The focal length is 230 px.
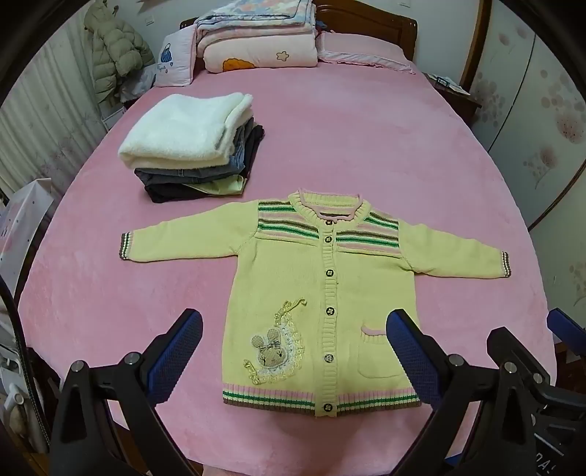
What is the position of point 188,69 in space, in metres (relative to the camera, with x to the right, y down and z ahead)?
(-0.566, -0.976, 0.831)

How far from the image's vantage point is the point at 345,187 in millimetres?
472

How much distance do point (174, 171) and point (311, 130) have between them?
0.394 metres

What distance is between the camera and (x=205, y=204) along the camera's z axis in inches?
18.11

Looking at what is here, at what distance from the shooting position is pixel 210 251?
0.389 m

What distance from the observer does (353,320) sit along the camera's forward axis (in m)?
0.321

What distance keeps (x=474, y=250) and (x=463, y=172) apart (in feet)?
1.002

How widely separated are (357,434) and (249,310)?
255 millimetres

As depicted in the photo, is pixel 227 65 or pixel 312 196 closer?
pixel 312 196

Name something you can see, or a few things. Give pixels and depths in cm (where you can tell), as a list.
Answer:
- pillow (362, 51)
- yellow knit cardigan (293, 278): 36.0 cm
- pink bed (366, 154): 53.4 cm

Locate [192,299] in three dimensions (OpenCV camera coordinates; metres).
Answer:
(-0.171, 0.086, 0.352)

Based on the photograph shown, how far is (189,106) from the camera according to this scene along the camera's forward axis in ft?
1.499

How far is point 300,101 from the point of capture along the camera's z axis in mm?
694

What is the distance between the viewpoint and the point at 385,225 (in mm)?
412

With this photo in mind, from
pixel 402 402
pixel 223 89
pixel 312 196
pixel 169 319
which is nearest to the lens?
pixel 402 402

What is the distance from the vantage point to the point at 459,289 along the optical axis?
34.3cm

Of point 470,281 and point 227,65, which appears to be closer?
point 470,281

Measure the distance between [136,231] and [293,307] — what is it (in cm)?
38.5
